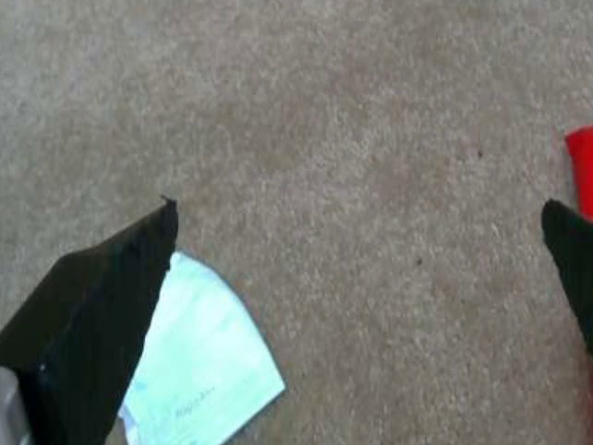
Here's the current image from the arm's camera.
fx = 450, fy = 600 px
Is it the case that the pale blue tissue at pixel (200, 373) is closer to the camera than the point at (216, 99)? Yes.
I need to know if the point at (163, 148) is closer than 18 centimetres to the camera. No.
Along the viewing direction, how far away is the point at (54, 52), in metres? 0.420 metres.
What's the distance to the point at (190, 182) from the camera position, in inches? 13.1 inches.
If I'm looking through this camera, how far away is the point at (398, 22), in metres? 0.367 metres.
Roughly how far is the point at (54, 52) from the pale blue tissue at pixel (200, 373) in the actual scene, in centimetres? 29.3 centimetres.
